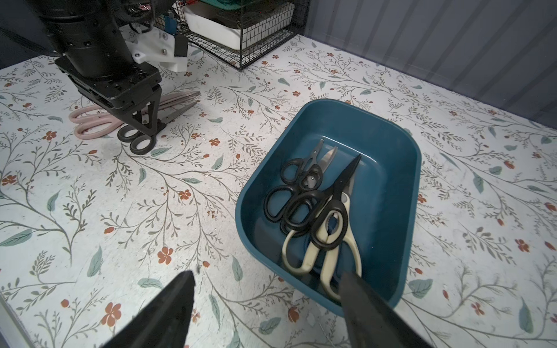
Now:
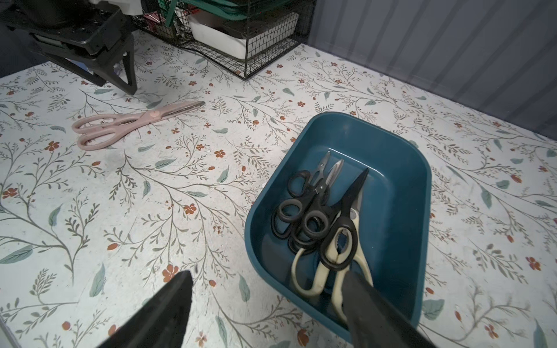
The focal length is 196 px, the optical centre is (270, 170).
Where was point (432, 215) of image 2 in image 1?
[423, 199]
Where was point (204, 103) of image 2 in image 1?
[199, 93]
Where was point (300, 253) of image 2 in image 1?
[291, 234]
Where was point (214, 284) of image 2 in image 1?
[208, 264]
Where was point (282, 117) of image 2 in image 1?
[277, 107]
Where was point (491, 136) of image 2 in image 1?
[485, 124]
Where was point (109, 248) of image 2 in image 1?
[105, 231]
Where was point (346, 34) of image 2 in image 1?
[342, 24]
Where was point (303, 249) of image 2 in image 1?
[294, 231]
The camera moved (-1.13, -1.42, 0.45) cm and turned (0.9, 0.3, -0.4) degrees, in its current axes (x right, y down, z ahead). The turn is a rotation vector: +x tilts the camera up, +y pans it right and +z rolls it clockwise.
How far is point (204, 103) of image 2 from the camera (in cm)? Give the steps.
Match in image 1: (199, 93)
Lens distortion: small
Without the rotation = (199, 93) rotated by (-0.9, -0.3, 0.4) degrees = (199, 96)
Disparity in y = 96 - 103 = -7 px, too small to triangulate
Depth ≈ 39.1 cm
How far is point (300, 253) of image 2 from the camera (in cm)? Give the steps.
Match in image 1: (291, 234)
Lens distortion: small, but non-square pixels can throw off triangulation
Depth ≈ 22.5 cm
